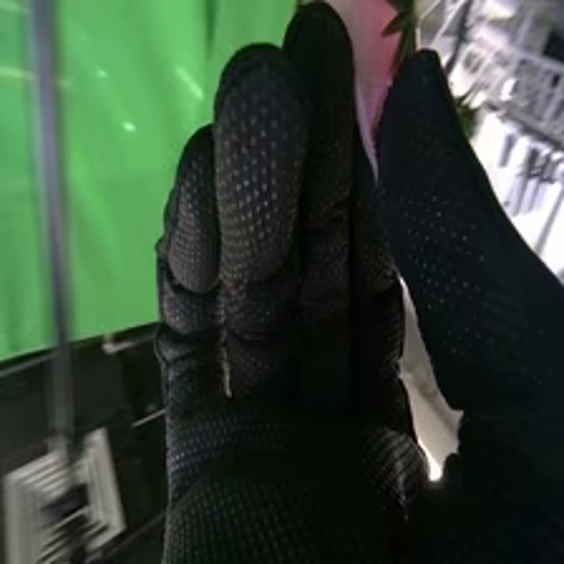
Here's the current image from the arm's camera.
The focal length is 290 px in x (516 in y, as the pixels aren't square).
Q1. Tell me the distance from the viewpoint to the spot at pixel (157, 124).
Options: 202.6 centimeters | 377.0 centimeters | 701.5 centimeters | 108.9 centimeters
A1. 108.9 centimeters

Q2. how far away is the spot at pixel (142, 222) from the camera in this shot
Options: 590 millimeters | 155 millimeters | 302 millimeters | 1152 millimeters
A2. 1152 millimeters

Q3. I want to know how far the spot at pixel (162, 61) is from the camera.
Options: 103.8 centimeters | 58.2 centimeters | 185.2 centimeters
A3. 103.8 centimeters

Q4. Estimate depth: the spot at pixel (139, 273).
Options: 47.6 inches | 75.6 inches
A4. 47.6 inches

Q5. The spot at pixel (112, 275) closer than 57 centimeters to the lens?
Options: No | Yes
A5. No

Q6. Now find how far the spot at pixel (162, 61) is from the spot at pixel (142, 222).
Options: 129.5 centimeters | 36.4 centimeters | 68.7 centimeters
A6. 36.4 centimeters

